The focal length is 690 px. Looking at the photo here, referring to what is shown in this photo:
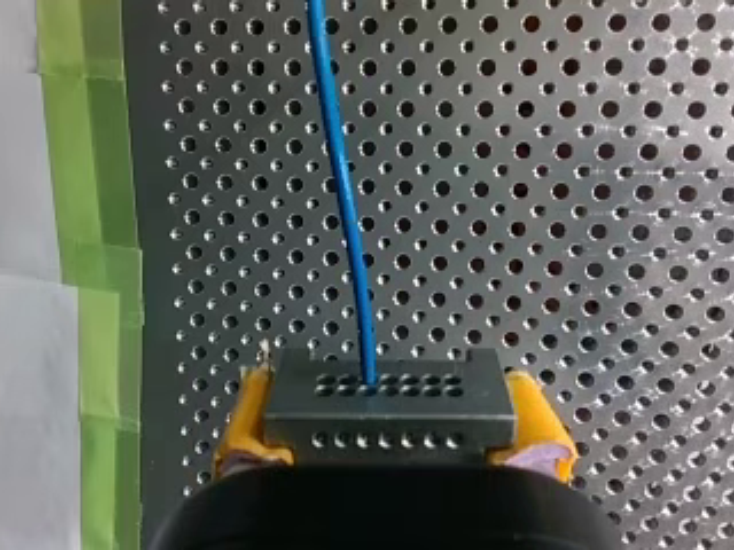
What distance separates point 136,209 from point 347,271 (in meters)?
0.126

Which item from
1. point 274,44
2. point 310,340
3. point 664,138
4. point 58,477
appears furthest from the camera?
point 58,477

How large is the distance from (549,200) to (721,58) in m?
0.101

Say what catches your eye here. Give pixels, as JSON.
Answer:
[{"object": "blue cable", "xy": [342, 195]}, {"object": "connector", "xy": [391, 404]}]

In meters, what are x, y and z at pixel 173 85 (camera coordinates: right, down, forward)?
(-0.105, -0.102, 0.379)

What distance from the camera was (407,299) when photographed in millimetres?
382

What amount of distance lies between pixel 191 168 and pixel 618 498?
299mm

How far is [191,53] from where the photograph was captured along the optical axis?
1.227 ft

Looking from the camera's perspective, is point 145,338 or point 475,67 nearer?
point 475,67

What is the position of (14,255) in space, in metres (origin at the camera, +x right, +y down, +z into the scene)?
(-0.210, -0.011, 0.418)

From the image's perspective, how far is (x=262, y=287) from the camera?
0.397 m

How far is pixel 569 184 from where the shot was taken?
35.0cm

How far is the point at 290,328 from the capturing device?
1.295ft

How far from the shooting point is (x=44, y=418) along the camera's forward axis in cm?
44.0

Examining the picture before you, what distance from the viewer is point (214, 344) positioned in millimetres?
405

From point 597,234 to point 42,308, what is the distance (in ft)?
1.066

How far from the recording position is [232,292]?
400 mm

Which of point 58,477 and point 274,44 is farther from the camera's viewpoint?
point 58,477
